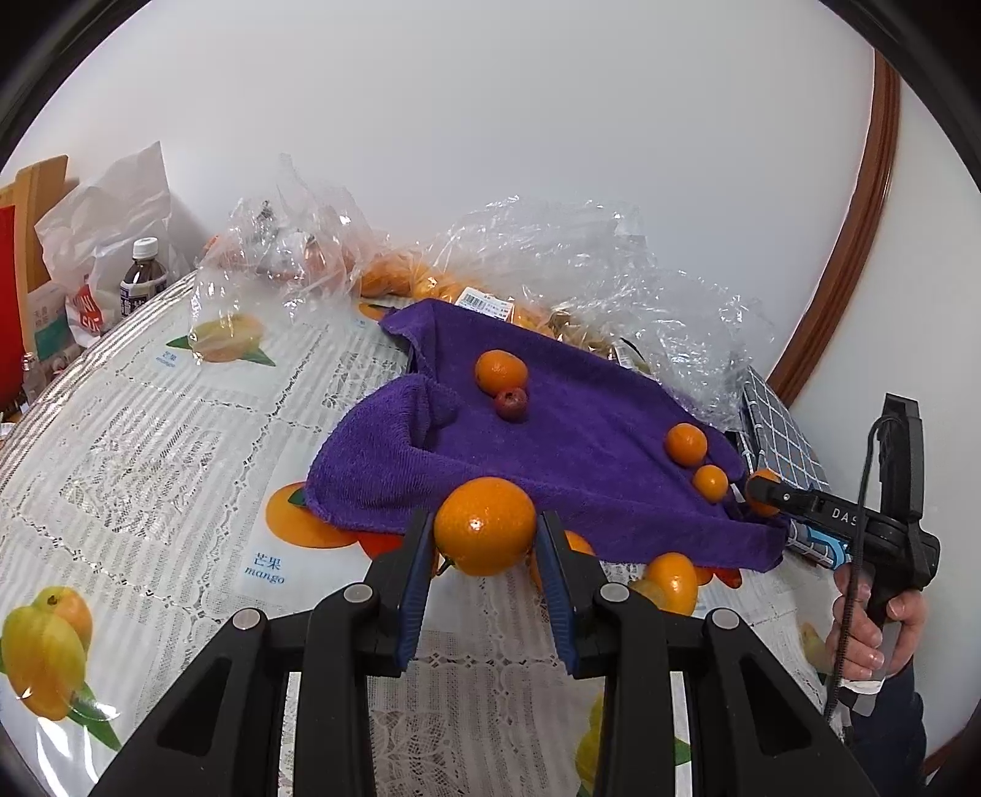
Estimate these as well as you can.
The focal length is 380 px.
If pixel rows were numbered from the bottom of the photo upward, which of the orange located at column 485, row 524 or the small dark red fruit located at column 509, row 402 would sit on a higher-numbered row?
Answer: the small dark red fruit
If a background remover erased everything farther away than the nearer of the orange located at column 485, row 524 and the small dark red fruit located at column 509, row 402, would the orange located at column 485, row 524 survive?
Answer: yes
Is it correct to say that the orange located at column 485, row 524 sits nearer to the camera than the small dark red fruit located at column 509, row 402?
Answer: yes
